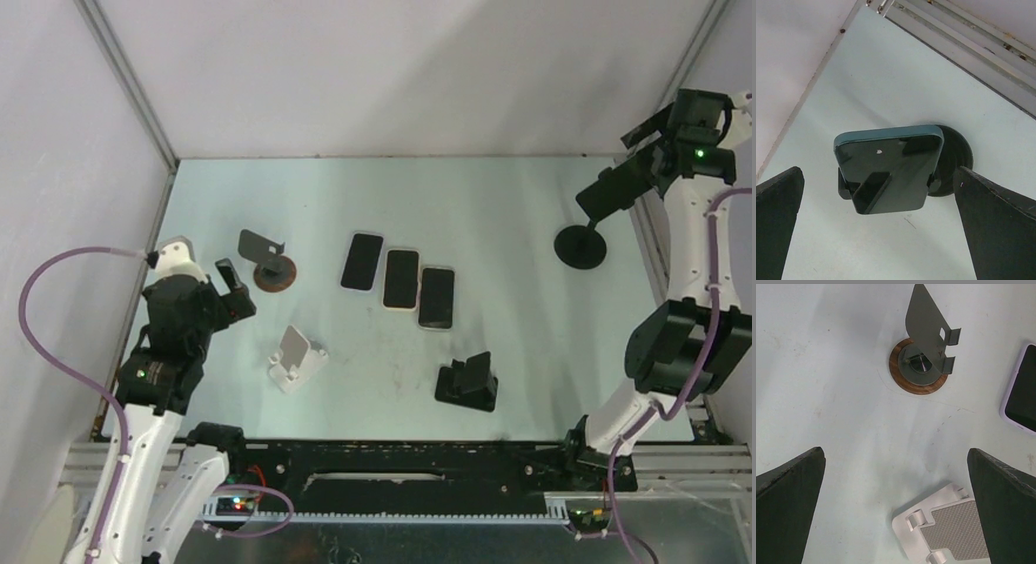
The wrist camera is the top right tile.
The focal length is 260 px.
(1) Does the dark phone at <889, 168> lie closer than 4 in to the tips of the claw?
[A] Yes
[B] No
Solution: A
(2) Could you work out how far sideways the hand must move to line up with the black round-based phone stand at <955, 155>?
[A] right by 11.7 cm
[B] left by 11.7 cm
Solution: A
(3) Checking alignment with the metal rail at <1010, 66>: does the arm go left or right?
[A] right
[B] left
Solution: A
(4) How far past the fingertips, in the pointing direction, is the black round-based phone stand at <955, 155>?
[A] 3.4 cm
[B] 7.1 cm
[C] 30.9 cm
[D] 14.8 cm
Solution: D
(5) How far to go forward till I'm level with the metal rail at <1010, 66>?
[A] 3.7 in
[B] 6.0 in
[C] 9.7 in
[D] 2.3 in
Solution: C
